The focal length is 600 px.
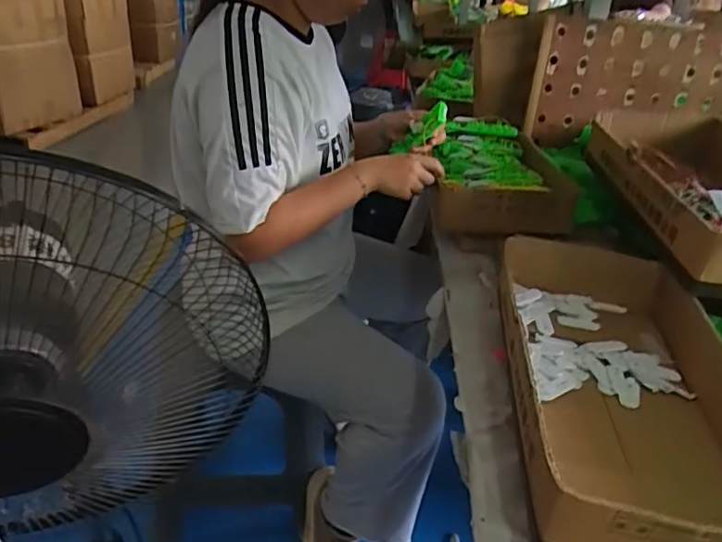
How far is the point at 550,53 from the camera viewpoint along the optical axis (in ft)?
4.36

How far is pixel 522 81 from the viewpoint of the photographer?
1.42 meters

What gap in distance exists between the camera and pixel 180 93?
870mm

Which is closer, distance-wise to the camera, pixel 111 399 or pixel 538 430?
pixel 111 399

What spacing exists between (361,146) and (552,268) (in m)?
0.49

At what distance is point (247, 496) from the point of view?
121.0 centimetres

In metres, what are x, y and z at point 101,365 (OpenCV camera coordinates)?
(-0.183, 0.066, 0.423)

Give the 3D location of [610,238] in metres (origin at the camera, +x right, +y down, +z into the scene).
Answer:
(0.400, -0.053, 0.962)

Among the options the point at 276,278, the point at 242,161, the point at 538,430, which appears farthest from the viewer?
the point at 276,278

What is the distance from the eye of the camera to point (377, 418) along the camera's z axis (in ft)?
3.19

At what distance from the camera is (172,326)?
1.399 feet

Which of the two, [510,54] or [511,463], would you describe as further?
[510,54]

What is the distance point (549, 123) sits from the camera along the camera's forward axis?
1.39m

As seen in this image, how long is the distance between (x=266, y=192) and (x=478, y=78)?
828 mm

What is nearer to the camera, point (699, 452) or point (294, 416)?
point (699, 452)

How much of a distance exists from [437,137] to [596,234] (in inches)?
11.98

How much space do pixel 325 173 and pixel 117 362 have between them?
0.59 meters

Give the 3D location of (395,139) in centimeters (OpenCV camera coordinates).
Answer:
(6.4, -24.6, 112.5)

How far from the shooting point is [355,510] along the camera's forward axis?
3.606 feet

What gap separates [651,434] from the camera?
593 mm

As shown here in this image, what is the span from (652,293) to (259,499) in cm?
84.9

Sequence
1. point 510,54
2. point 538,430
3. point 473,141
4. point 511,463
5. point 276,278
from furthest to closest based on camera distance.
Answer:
point 510,54 → point 473,141 → point 276,278 → point 511,463 → point 538,430

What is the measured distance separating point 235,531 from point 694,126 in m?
1.16
